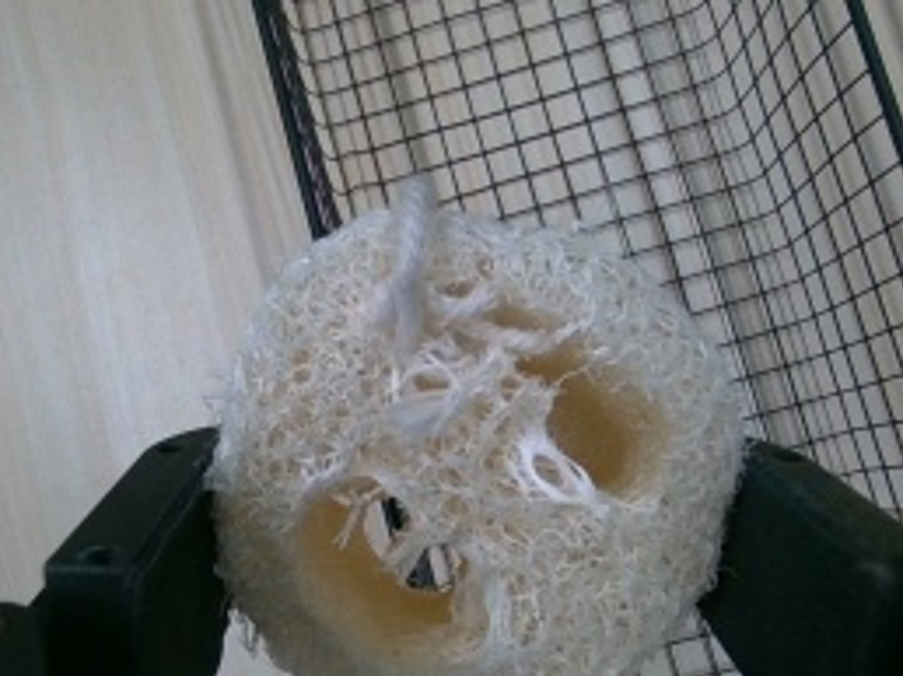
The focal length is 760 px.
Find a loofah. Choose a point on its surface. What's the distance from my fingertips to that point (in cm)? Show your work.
Where the fingertips would meet: pixel (450, 464), depth ≈ 11.2 cm
Loofah: pixel (481, 380), depth ≈ 7.1 cm
Forward = object depth - fingertip depth = 7.1 - 11.2 = -4.1 cm
Right of the fingertips ≈ 0.0 cm
Down from the fingertips ≈ -1.0 cm
Straight-line distance = √(forward² + right² + down²) = √((-4.1)² + 0.0² + (-1.0)²) = 4.2 cm
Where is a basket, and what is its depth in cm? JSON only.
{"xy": [677, 124], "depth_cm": 26.6}
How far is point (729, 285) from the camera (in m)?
0.260
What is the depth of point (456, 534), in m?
0.072
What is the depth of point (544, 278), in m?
0.070
